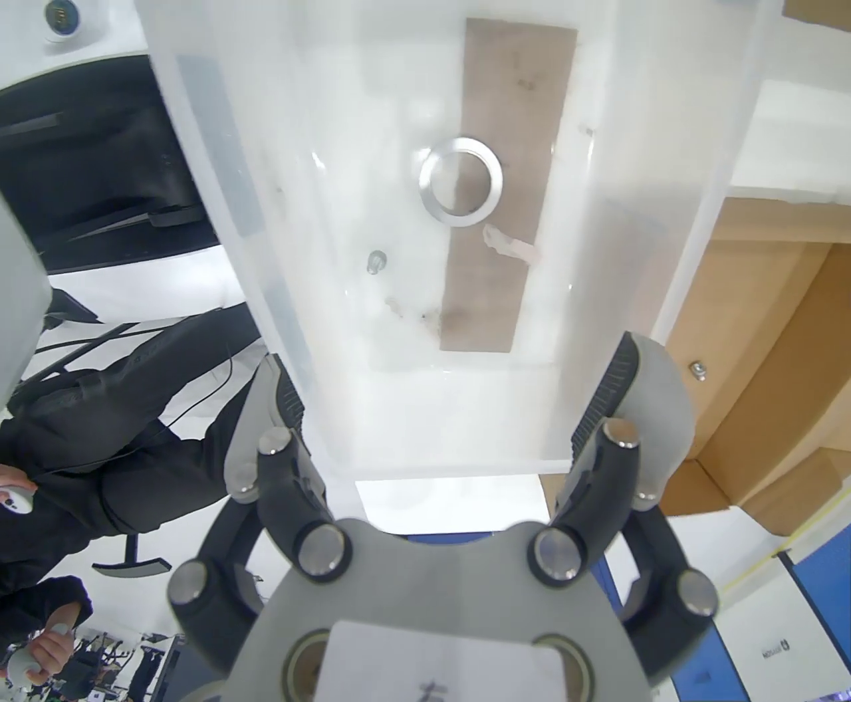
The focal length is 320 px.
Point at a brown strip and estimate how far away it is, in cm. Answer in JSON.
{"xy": [512, 86], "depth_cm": 17.4}
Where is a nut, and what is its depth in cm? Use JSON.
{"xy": [697, 370], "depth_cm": 29.6}
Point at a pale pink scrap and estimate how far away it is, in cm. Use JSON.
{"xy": [509, 244], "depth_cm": 22.7}
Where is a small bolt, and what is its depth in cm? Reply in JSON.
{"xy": [375, 260], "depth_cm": 22.7}
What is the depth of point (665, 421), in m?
0.084
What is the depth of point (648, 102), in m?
0.179
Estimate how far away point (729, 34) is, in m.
0.158
